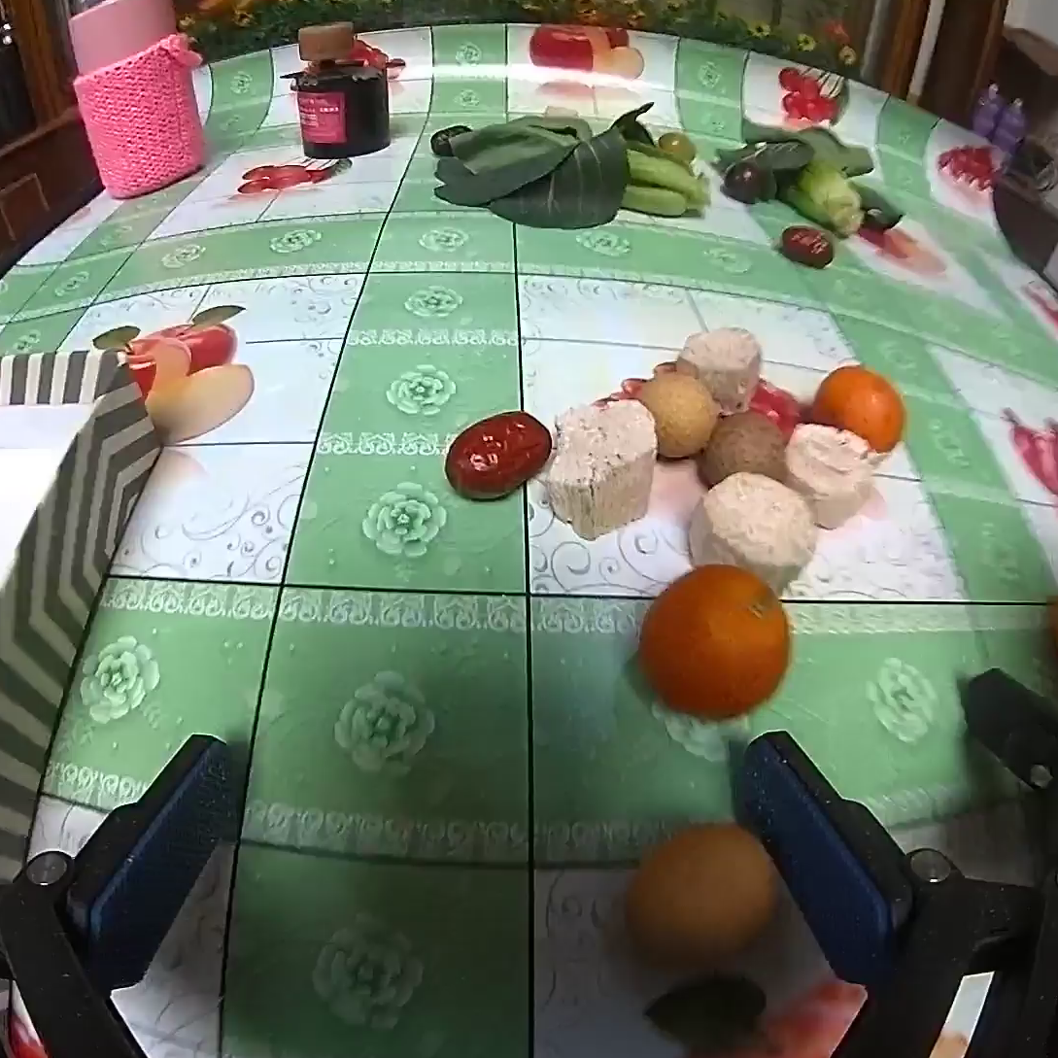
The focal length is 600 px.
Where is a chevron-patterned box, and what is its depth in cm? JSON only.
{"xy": [72, 550], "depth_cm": 11.8}
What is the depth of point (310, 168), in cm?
29.0
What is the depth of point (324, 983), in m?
0.09
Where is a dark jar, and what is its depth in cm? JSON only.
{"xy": [344, 93], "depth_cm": 26.2}
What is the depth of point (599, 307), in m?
0.20
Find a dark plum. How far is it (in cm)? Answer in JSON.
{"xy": [749, 181], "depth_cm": 27.1}
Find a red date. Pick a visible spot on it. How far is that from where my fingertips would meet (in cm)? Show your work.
Where the fingertips would meet: at (489, 720), depth ≈ 13.1 cm
Red date: at (496, 453), depth ≈ 14.2 cm
Forward = object depth - fingertip depth = 14.2 - 13.1 = 1.1 cm
Right of the fingertips ≈ 0.2 cm
Down from the fingertips ≈ -6.1 cm
Straight-line distance = √(forward² + right² + down²) = √(1.1² + 0.2² + (-6.1)²) = 6.2 cm
